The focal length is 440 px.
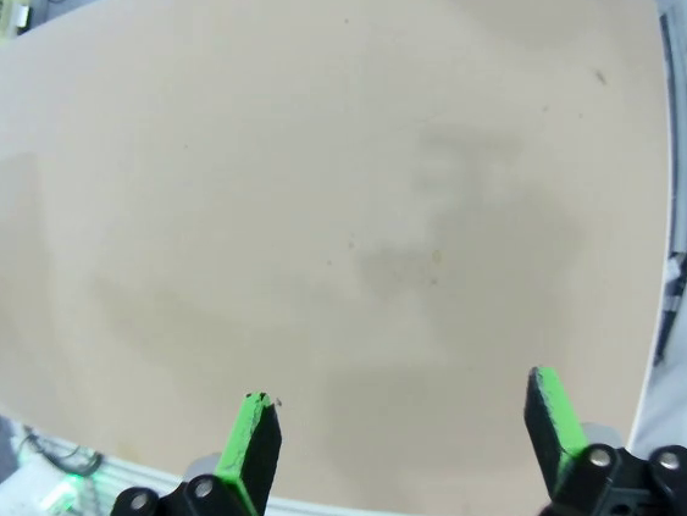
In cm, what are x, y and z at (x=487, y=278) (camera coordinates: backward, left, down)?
(-40.2, -13.7, 1.9)

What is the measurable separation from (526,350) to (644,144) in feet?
0.820

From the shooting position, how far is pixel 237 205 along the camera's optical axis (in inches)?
16.46

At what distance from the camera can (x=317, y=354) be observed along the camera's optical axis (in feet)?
1.392

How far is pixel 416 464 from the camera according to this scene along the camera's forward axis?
1.397 ft

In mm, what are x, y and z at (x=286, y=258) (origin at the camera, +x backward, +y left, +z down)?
(-418, 55, 0)

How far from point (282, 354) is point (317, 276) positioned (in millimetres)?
87

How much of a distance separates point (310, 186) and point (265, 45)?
0.153 metres

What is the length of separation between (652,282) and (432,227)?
24.7 centimetres

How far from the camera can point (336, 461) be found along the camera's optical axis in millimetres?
433

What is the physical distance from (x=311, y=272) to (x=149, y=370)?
21.7cm

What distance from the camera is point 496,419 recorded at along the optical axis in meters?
0.413

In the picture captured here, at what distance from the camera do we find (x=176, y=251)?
42.8cm

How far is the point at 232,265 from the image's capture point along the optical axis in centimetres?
42.4

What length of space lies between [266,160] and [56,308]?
31.4cm

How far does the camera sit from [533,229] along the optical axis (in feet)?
1.289

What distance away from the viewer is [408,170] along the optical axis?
0.400m

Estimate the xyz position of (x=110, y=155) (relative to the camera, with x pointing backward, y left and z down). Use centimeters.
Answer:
(-42.7, 25.5, -11.4)
